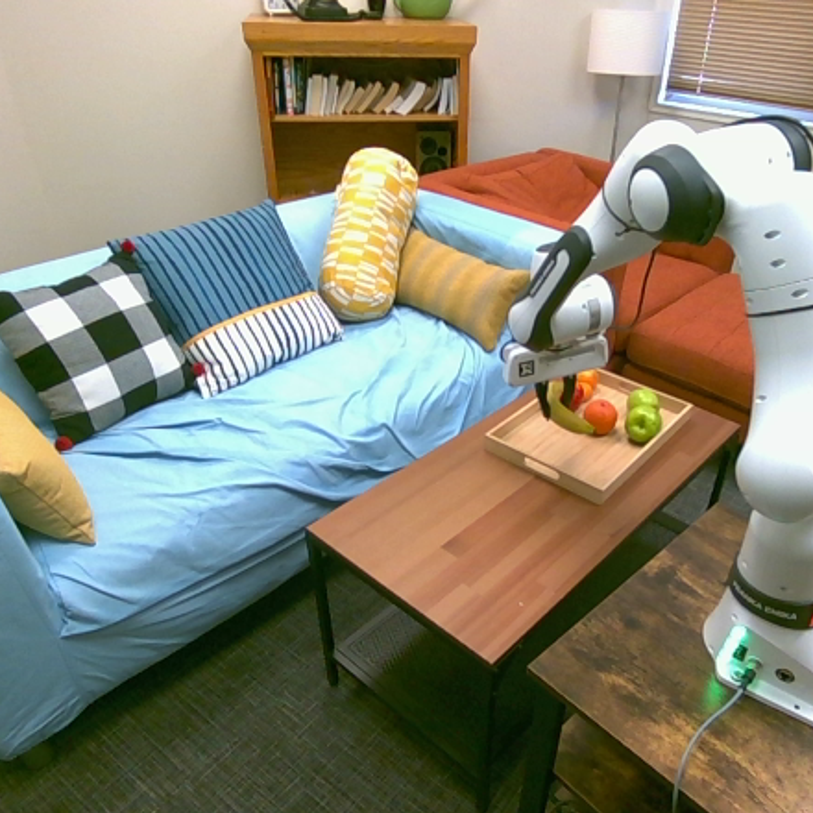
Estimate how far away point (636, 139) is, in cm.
89.7
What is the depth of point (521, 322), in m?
1.147
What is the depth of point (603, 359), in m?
1.365
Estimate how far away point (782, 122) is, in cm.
80.6
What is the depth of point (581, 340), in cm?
131.7
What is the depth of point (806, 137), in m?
0.807
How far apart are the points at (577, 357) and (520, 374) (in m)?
0.112
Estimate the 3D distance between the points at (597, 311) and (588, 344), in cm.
17.8
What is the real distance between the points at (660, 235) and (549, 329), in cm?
22.6
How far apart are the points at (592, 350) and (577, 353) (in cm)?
2.9
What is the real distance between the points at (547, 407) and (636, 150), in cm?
58.6
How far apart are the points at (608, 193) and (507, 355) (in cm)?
40.5
